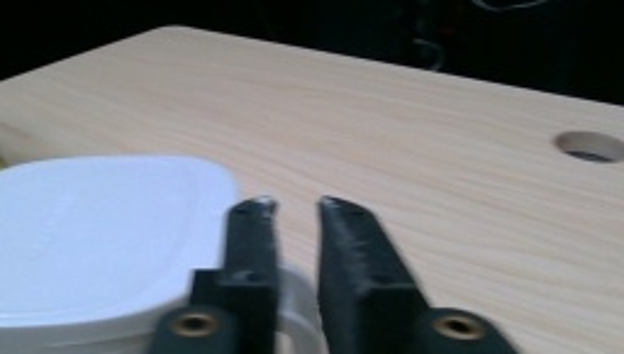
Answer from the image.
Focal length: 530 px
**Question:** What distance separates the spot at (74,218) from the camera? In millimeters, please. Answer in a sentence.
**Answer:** The spot at (74,218) has a depth from the camera of 144 mm.

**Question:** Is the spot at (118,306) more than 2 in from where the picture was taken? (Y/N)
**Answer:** Y.

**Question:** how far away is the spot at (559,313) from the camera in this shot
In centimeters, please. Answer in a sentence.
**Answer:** The camera sees the spot at (559,313) at a depth of 26 cm.

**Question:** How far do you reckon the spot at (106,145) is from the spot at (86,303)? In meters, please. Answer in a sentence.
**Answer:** The actual distance between the spot at (106,145) and the spot at (86,303) is close to 0.33 m.

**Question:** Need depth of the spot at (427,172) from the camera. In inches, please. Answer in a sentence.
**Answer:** In this image, the depth of the spot at (427,172) is roughly 15 in.

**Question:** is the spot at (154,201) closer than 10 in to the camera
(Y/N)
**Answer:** Y.

